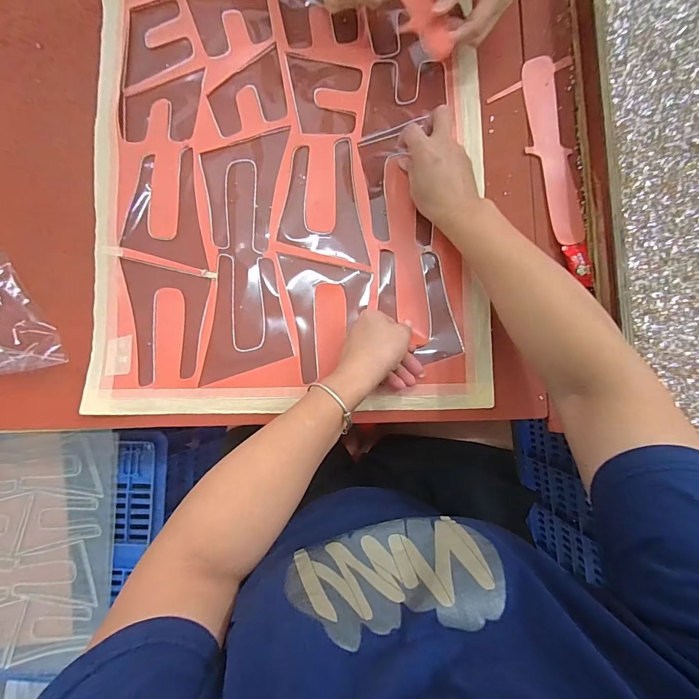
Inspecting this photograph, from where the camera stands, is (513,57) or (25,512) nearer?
(513,57)

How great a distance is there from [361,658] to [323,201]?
43.0 cm

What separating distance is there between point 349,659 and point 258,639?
0.175 ft

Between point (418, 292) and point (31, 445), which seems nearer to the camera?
point (418, 292)

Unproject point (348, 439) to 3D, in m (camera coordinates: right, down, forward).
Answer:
(-0.003, 0.202, 0.838)

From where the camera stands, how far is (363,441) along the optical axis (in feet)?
2.73

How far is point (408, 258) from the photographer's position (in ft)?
1.43

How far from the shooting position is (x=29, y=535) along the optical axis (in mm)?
725

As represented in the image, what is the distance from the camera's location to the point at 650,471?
0.24 meters

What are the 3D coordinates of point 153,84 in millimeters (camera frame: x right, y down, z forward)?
(-252, -341, 478)

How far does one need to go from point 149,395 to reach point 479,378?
1.251 ft

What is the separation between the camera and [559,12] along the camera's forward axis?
460mm

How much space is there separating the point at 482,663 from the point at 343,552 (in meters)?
0.11

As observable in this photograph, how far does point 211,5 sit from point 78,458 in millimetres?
785

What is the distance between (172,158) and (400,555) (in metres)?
0.51

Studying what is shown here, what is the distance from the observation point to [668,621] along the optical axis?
196mm

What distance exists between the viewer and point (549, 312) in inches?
12.74

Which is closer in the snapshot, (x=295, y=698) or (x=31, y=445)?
(x=295, y=698)

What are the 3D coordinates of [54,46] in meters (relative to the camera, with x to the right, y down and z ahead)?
(-0.390, -0.400, 0.491)

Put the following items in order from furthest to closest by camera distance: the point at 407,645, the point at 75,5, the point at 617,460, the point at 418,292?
1. the point at 75,5
2. the point at 418,292
3. the point at 617,460
4. the point at 407,645

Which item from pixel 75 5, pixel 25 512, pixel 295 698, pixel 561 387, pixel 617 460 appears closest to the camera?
pixel 295 698

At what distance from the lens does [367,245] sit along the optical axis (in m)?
0.44

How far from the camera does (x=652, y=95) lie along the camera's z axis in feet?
1.42
